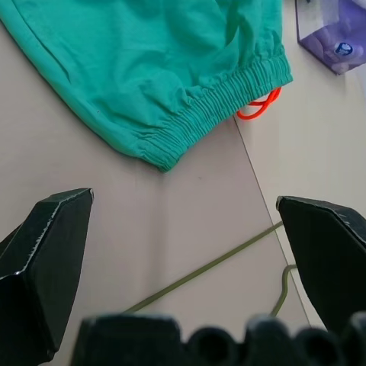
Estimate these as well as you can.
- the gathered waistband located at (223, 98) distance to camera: 23.9 cm.
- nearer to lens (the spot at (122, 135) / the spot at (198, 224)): The spot at (122, 135).
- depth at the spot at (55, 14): 18.4 cm.
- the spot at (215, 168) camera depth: 26.3 cm.
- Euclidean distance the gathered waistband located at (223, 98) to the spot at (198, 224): 10.0 cm.
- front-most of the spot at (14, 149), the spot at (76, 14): The spot at (14, 149).
